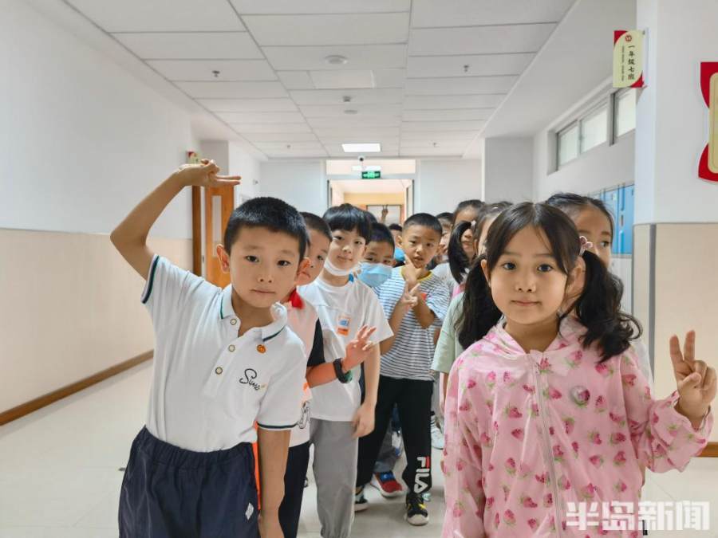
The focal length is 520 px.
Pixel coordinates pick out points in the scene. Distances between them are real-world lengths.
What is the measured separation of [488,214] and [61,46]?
376 centimetres

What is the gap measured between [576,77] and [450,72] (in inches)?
47.0

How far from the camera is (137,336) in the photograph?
5.18 m

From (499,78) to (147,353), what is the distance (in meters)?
4.46

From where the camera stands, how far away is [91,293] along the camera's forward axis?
4.32 m

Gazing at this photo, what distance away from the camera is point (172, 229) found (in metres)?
6.18

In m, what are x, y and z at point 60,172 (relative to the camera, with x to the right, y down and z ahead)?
(-2.24, -0.72, 3.90)

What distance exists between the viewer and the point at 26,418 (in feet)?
11.1

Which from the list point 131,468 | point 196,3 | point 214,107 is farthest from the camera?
point 214,107

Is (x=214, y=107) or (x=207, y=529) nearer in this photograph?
(x=207, y=529)

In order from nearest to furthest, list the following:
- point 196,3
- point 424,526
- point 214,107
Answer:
1. point 424,526
2. point 196,3
3. point 214,107

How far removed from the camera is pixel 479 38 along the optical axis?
4.11 meters

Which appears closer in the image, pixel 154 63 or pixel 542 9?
pixel 542 9

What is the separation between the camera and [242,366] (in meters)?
1.05

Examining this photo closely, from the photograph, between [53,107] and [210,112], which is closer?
[53,107]

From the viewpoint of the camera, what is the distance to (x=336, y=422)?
1.72 m

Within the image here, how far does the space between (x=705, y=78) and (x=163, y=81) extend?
451cm

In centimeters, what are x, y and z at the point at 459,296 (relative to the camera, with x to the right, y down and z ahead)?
(32, 9, 169)

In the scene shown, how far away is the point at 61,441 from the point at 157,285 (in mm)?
2432

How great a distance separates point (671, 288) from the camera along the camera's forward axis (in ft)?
9.39

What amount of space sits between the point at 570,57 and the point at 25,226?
14.4 feet

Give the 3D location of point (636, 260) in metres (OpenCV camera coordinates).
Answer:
(1.64, -0.05, 3.08)

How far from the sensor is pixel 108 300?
4590 millimetres
